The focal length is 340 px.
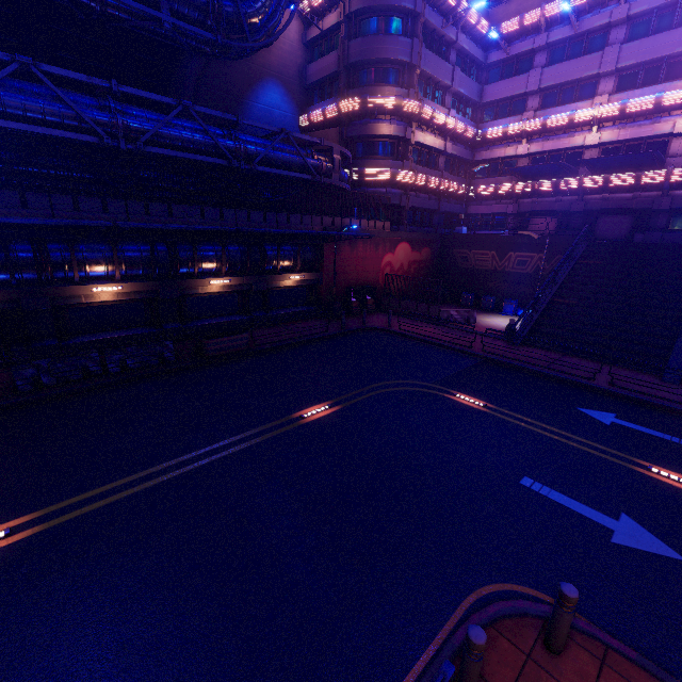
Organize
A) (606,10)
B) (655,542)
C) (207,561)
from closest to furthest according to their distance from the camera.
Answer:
(207,561) → (655,542) → (606,10)

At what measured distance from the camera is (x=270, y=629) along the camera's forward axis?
16.6 ft

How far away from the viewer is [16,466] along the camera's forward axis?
8312 millimetres

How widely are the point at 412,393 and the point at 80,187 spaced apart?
54.2 feet

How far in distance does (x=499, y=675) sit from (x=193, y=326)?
698 inches

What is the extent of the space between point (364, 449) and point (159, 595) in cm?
546

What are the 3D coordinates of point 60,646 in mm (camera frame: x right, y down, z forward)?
(-3924, 4267, 4766)

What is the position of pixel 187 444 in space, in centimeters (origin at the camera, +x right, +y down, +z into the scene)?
(-423, 285, 937)

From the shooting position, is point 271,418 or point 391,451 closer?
point 391,451

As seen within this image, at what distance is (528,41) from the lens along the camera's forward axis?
90.4 ft

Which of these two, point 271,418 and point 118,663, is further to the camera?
point 271,418

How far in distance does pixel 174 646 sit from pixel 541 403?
495 inches

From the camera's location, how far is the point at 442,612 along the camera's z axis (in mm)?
5363

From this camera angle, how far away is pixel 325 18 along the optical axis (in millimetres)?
25703

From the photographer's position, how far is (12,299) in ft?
43.4

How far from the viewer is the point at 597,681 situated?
441 cm

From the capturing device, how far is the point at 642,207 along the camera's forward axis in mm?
24312

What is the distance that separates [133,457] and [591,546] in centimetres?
1048

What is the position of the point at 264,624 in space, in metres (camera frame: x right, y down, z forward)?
(-1.14, 4.26, 5.11)

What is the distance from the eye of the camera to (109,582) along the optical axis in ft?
18.5

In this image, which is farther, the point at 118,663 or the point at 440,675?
the point at 118,663

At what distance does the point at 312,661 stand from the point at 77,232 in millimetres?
16274

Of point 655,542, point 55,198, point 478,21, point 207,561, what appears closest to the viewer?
point 207,561
